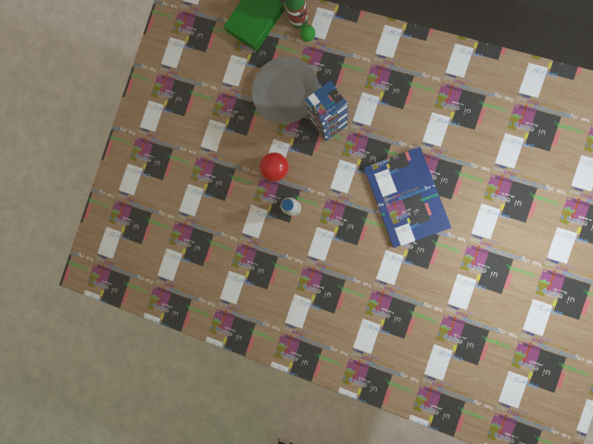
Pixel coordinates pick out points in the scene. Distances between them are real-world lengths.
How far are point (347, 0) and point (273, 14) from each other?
1.705ft

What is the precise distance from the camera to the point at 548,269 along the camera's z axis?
1.068m

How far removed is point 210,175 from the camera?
118.7cm

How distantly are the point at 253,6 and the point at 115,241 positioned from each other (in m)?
0.776

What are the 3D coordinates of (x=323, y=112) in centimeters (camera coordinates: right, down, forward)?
(6.3, -25.3, 95.9)

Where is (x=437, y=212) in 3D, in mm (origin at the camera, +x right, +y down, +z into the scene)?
(371, -26, 1092)

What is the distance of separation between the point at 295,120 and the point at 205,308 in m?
0.582

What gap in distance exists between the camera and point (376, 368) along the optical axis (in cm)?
111.1

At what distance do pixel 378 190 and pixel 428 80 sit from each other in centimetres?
32.9

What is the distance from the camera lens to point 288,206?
1.042 m

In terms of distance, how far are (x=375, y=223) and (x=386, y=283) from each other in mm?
164

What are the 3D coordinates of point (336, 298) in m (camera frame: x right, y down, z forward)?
(0.109, 0.208, 1.130)

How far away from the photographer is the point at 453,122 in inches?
43.75

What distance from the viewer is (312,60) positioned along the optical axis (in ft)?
3.820

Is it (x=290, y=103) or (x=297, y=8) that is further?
(x=290, y=103)

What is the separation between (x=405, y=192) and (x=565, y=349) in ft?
1.851

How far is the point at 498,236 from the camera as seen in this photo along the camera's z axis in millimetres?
1086

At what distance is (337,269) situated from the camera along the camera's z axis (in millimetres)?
1133

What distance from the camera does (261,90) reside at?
1168 millimetres
